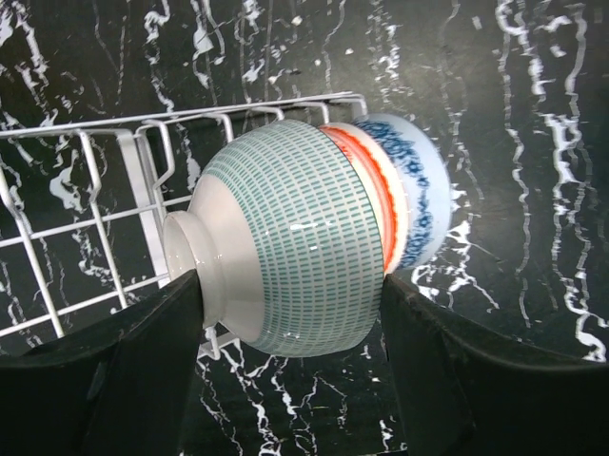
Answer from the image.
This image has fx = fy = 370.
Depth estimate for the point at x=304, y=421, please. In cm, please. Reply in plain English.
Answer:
Seen from the camera, the point at x=304, y=421 lies at a depth of 40.6 cm.
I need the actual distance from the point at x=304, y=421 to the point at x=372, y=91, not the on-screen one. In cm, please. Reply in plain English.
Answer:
The distance of the point at x=304, y=421 from the point at x=372, y=91 is about 34.3 cm.
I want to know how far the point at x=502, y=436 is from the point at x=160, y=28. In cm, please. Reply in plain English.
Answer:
In the real scene, the point at x=502, y=436 and the point at x=160, y=28 are separated by 35.0 cm, point to point.
